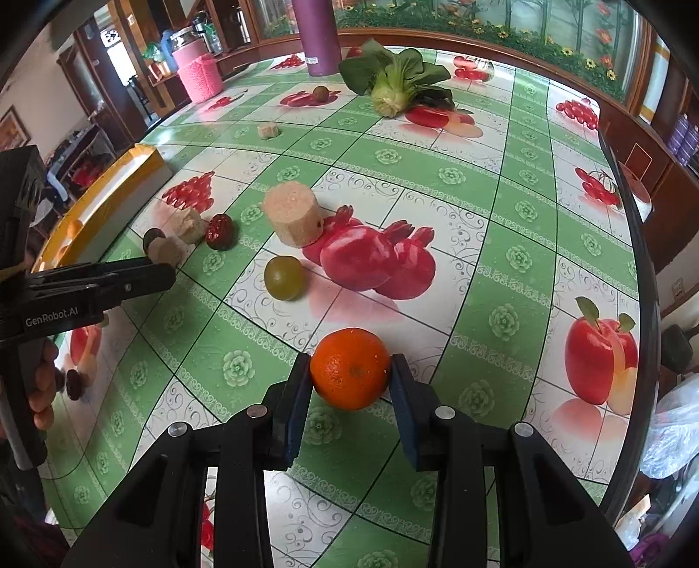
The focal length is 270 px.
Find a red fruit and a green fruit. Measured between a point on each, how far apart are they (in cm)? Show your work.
Red fruit: at (413, 277), depth ≈ 15.5 cm
Green fruit: at (285, 275), depth ≈ 14.5 cm
Difference across the image ≈ 7.3 cm
Depth difference = 15.5 - 14.5 = 1.0 cm
Total distance = √(difference across the image² + depth difference²) = √(7.3² + 1.0²) = 7.4 cm
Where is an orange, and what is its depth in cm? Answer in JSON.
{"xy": [350, 361], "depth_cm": 10.1}
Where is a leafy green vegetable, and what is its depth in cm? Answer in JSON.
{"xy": [394, 77], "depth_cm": 22.2}
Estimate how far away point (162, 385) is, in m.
0.140
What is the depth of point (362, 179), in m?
0.200
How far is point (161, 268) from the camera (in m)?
0.145
